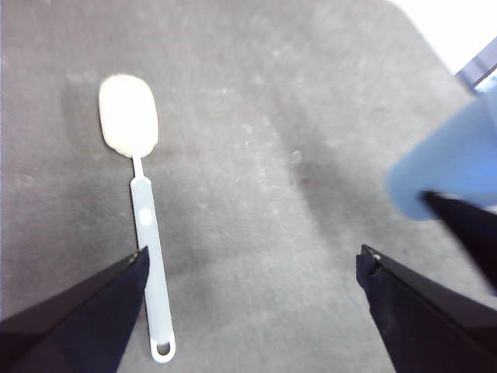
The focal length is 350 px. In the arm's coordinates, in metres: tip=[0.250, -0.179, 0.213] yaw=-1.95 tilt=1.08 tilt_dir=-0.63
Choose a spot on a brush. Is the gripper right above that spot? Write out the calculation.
Brush: pixel (147, 232)
Where the gripper would land: (148, 367)
Error right in the picture ≈ -0.024 m
Error up in the picture ≈ 0.108 m
Picture right, in the arm's axes = (cos(yaw), sin(yaw)) = (cos(-1.95), sin(-1.95)) = (-0.370, -0.929)
Picture up, in the arm's axes = (-sin(yaw), cos(yaw)) = (0.929, -0.370)
Move = error right · picture right + error up · picture up = -0.024 · (-0.370, -0.929) + 0.108 · (0.929, -0.370) = (0.109, -0.018) m
Target = tip + move = (0.250, -0.179) + (0.109, -0.018) = (0.359, -0.197) m
Distance to move = √(0.109² + (-0.018)²) = 0.110 m
Lined up (within 0.02 m)? 0.110 ≥ 0.02, so no
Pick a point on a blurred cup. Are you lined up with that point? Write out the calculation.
Blurred cup: pixel (459, 159)
Where the gripper would land: (148, 367)
Error right in the picture ≈ 0.128 m
Error up in the picture ≈ 0.084 m
Picture right, in the arm's axes = (cos(yaw), sin(yaw)) = (cos(-1.95), sin(-1.95)) = (-0.370, -0.929)
Picture up, in the arm's axes = (-sin(yaw), cos(yaw)) = (0.929, -0.370)
Move = error right · picture right + error up · picture up = 0.128 · (-0.370, -0.929) + 0.084 · (0.929, -0.370) = (0.031, -0.150) m
Target = tip + move = (0.250, -0.179) + (0.031, -0.150) = (0.281, -0.329) m
Distance to move = √(0.031² + (-0.150)²) = 0.153 m
Lined up (within 0.02 m)? 0.153 ≥ 0.02, so no
